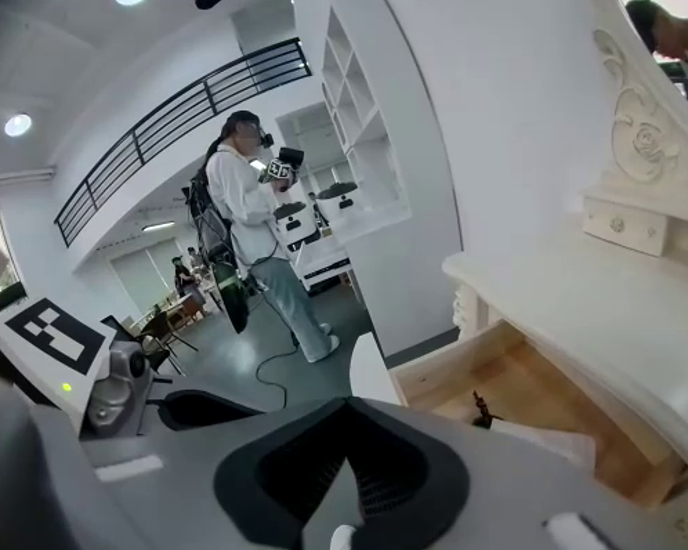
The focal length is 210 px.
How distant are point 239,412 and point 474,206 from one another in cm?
100.3

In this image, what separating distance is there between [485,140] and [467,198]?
279 millimetres

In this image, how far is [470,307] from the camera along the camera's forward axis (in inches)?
14.49

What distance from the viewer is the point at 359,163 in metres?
1.436

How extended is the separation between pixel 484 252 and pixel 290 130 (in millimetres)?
3870

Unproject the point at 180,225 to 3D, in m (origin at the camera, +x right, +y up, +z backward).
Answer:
(-3.631, 1.157, -3.987)

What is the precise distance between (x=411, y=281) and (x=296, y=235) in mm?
1560

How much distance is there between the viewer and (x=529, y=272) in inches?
10.08

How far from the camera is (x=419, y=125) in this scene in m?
0.782

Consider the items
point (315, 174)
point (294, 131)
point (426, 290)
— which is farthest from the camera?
point (315, 174)

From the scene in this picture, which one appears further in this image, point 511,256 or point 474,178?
point 474,178

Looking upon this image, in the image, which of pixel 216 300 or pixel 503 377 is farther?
pixel 216 300

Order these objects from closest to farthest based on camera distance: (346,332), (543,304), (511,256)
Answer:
(543,304)
(511,256)
(346,332)

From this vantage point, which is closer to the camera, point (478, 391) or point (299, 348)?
point (478, 391)

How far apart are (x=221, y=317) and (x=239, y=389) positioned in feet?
6.726

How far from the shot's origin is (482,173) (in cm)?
66.4

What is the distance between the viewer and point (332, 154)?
404.9 centimetres

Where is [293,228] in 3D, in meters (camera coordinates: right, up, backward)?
(-0.541, 0.501, -2.213)

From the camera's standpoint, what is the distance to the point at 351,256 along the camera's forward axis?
0.954 m

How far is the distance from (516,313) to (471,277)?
110 mm

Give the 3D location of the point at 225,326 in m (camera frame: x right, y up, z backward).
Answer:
(-1.633, -0.685, -2.611)

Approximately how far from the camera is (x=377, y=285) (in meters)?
1.016

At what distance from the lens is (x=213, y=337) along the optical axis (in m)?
2.433
